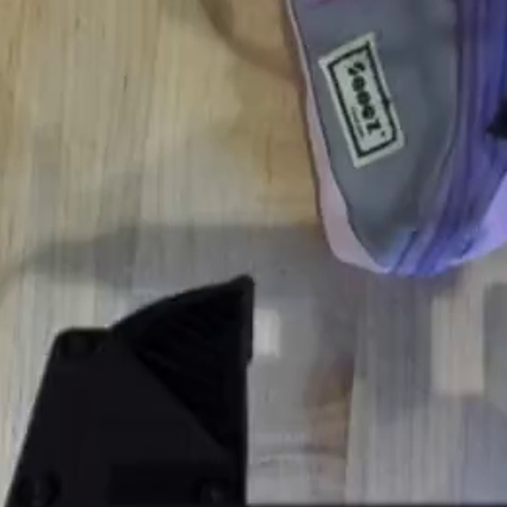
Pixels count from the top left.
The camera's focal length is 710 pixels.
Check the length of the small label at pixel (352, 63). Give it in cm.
3.9 centimeters
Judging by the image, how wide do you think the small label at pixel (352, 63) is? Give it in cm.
1.9 centimeters
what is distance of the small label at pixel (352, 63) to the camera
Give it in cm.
23.4 centimeters
